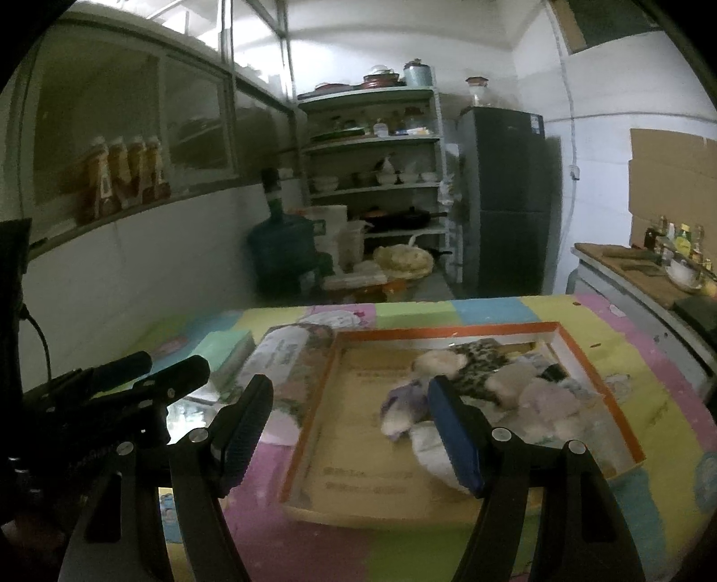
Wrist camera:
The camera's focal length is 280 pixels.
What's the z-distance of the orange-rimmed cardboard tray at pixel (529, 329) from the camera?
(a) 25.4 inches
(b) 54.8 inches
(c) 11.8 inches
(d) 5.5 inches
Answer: (c)
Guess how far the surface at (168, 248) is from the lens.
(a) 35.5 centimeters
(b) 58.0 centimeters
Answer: (b)
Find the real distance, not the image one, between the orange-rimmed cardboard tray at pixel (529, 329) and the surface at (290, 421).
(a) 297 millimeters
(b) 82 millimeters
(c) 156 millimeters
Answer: (a)
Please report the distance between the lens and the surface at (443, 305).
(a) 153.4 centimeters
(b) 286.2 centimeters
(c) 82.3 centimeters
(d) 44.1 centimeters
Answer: (d)
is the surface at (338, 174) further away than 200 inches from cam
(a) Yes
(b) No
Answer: (b)
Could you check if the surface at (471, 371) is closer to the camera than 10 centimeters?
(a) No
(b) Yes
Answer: (a)
